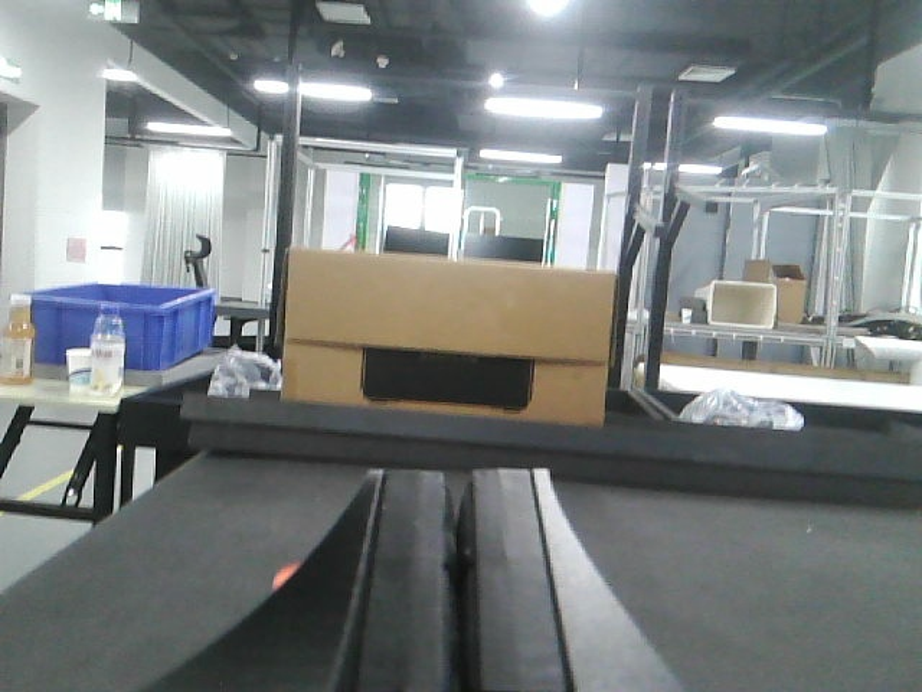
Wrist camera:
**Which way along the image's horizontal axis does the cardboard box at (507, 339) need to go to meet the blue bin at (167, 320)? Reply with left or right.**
left

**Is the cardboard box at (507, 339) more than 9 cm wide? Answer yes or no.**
yes

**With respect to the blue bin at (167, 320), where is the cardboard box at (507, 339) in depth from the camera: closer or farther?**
closer

